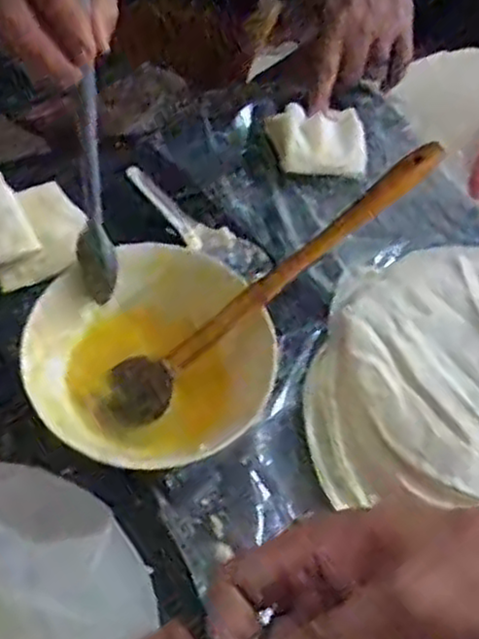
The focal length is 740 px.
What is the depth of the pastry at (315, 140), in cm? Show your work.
Opposite edges: (268, 137), (365, 137)
Actual size ≈ 8.3 cm
Size in the image = 365 − 268 = 97 px
Distance from the camera = focal length × actual size ÷ size in the image = 740 × 8.3 ÷ 97 = 63.3 cm
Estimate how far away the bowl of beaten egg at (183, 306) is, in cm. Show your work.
Opposite edges: (19, 355), (279, 355)
Actual size ≈ 16.5 cm
Size in the image = 279 − 19 = 260 px
Distance from the camera = focal length × actual size ÷ size in the image = 740 × 16.5 ÷ 260 = 47.0 cm
